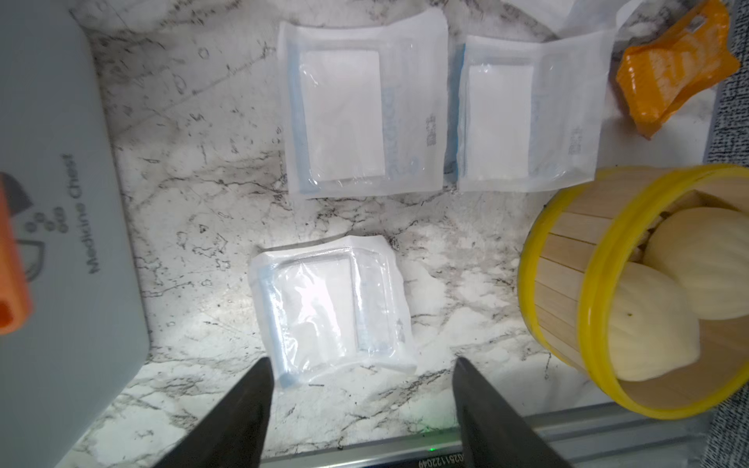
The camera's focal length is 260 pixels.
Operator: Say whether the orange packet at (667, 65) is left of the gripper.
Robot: no
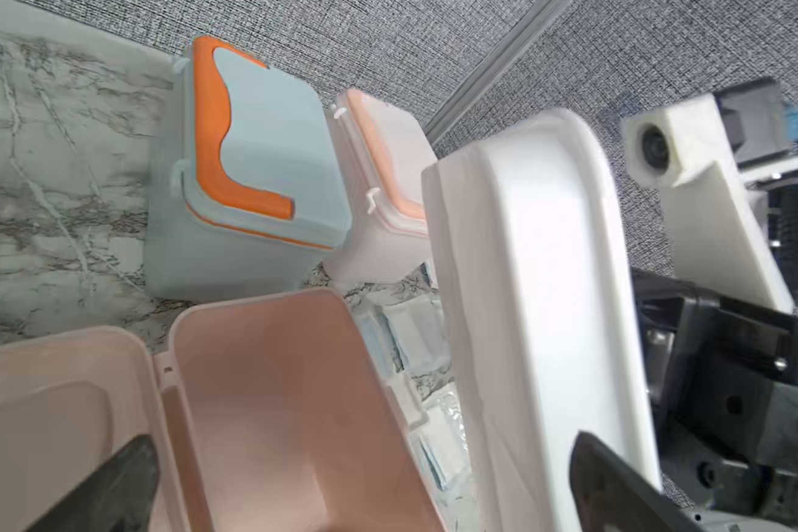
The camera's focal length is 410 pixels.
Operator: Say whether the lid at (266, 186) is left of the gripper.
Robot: yes
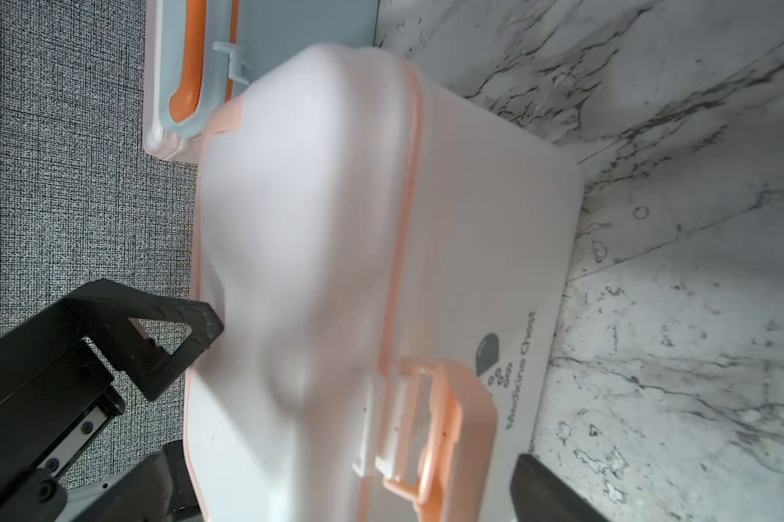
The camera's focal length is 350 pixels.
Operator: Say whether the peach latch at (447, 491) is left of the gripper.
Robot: no
